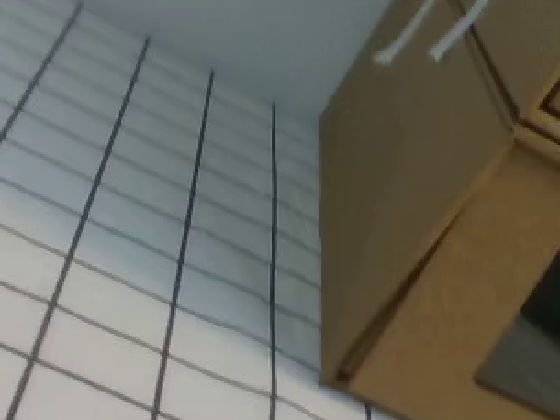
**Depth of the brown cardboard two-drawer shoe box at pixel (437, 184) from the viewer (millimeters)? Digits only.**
408

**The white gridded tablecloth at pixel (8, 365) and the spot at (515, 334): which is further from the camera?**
spot at (515, 334)

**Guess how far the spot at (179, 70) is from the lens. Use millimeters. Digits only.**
602

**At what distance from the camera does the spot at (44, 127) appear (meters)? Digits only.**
0.455

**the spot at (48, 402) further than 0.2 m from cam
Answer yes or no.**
Yes

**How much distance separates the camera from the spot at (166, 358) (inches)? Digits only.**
14.2

